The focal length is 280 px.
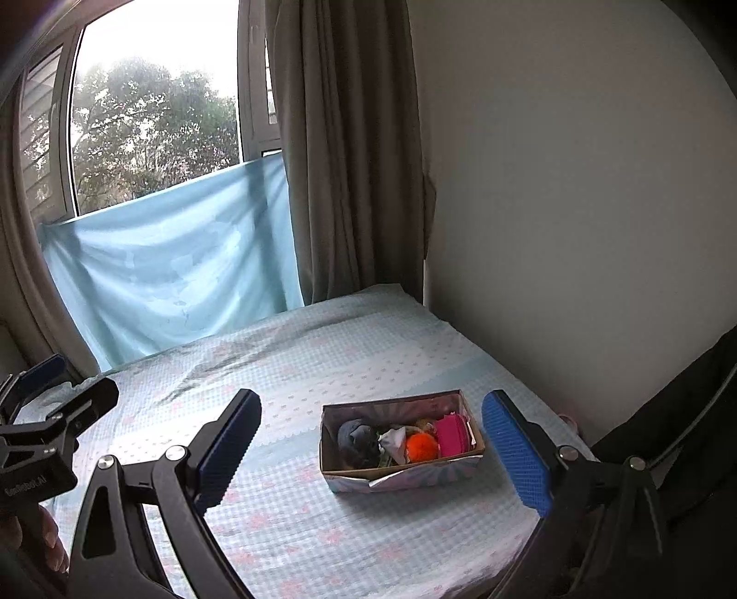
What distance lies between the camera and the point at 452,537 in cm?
37.1

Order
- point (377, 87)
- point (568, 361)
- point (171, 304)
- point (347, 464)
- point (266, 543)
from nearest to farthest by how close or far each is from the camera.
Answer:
point (266, 543) → point (347, 464) → point (568, 361) → point (377, 87) → point (171, 304)

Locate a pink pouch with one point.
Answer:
(454, 436)

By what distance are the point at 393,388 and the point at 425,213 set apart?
2.382 feet

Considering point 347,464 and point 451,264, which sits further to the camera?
point 451,264

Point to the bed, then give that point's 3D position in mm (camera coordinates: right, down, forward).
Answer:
(276, 368), at (-274, 172, 814)

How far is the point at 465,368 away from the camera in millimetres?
761

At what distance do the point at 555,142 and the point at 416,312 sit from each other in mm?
733

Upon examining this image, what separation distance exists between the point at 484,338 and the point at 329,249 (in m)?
0.670

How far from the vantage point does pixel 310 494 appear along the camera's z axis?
48.2 cm

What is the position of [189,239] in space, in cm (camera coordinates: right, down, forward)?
(-71.7, -29.3, 95.2)

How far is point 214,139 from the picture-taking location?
0.864m

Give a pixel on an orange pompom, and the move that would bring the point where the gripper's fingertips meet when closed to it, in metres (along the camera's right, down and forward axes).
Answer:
[422,447], offset (0.110, 0.233, 0.382)

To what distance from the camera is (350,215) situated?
1050mm

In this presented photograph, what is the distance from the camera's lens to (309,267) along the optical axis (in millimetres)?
1072

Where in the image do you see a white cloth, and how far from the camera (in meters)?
(394, 439), 0.534 meters

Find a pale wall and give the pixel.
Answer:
[575,184]

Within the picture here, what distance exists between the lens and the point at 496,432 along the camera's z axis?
0.110m

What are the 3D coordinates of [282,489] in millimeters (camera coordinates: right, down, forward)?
(-177, 373, 493)

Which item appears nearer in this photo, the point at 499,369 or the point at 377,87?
the point at 499,369

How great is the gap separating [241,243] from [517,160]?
1.054 metres

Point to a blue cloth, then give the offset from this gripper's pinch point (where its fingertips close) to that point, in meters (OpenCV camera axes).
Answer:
(175, 257), offset (-0.783, -0.258, 0.820)

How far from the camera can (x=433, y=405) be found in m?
0.588
